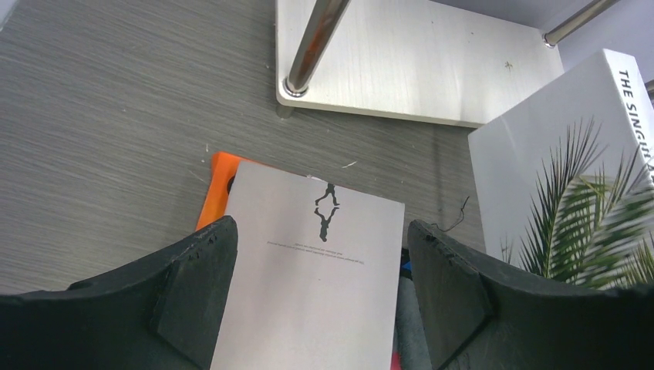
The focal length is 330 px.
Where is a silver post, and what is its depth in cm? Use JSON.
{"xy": [314, 48], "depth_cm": 31.4}
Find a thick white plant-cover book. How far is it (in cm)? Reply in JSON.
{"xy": [598, 92], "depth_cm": 28.9}
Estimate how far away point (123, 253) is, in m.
0.35
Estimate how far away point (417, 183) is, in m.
0.49
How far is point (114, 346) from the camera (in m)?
0.06
